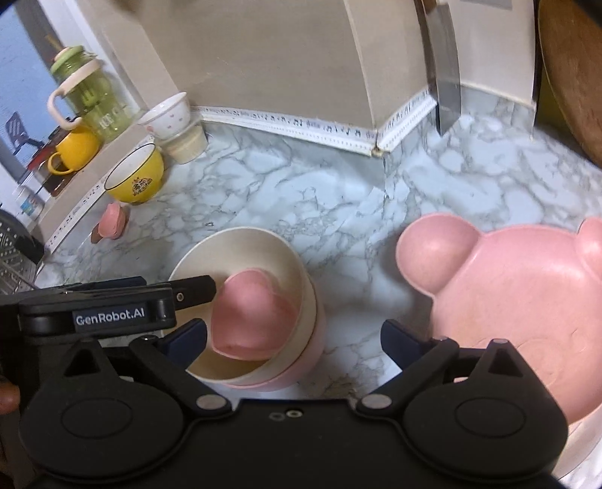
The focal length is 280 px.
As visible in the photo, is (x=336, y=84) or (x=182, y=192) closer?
(x=336, y=84)

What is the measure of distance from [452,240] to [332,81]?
0.20m

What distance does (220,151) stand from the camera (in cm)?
49.7

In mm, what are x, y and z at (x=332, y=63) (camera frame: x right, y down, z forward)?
(36, -189, 226)

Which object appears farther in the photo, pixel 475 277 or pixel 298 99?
pixel 298 99

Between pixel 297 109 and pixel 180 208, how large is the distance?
243 millimetres

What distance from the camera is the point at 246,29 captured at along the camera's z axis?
0.25 m

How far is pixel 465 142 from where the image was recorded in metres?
0.32

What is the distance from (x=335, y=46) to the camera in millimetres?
206

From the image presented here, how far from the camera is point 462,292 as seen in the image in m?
0.18

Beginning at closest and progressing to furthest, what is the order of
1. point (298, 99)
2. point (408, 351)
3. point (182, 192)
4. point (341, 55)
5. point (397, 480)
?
point (397, 480) → point (408, 351) → point (341, 55) → point (298, 99) → point (182, 192)

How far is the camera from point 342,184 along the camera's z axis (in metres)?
0.34

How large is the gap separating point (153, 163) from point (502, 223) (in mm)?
536

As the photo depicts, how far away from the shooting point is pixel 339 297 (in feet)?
0.84

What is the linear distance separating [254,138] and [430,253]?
0.34 meters

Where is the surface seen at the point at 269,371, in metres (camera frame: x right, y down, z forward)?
(-0.016, 0.070, 0.160)

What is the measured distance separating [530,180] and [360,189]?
233 mm

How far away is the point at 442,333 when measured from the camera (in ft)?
0.55

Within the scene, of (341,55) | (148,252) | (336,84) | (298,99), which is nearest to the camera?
(341,55)

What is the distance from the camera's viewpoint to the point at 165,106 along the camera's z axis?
1.540 ft

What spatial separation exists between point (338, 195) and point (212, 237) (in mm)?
180

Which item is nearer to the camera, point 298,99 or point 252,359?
point 252,359

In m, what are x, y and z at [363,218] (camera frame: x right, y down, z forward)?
(0.075, -0.041, 0.300)
